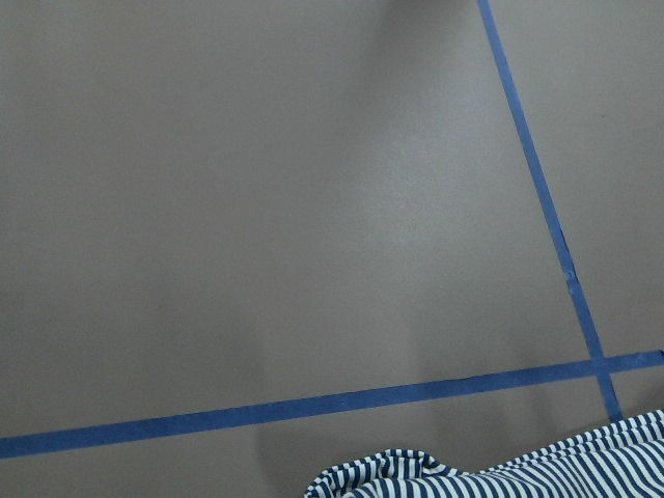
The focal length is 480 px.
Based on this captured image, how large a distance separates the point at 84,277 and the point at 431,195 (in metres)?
0.222

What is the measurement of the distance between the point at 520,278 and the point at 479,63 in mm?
173

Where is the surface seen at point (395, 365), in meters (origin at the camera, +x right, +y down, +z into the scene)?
(0.037, 0.067, 0.285)

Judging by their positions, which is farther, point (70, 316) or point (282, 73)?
point (282, 73)

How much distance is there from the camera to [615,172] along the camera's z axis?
1.175 ft

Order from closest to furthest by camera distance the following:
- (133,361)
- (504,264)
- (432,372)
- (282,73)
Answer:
1. (133,361)
2. (432,372)
3. (504,264)
4. (282,73)

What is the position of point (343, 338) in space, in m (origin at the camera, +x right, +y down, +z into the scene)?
(0.007, 0.051, 0.286)

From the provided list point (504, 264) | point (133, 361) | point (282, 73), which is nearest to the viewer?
point (133, 361)

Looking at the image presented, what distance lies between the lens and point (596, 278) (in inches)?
12.81

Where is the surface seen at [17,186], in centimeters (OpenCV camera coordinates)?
(-19.1, -4.0, 29.1)

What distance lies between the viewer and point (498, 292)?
311 mm

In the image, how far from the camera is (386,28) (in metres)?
0.374

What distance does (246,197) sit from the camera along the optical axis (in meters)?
0.309

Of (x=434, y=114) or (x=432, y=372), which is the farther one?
(x=434, y=114)

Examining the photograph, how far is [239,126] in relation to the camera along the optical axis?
327 millimetres

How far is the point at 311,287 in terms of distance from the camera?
294mm

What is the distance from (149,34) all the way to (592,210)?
0.339m

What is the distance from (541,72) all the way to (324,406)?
0.305 metres

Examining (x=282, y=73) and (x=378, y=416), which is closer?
(x=378, y=416)

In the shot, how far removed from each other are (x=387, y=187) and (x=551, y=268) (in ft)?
0.401

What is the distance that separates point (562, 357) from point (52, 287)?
30.8 centimetres

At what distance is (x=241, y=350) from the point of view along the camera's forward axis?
0.275 m

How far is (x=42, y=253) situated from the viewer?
0.916 ft
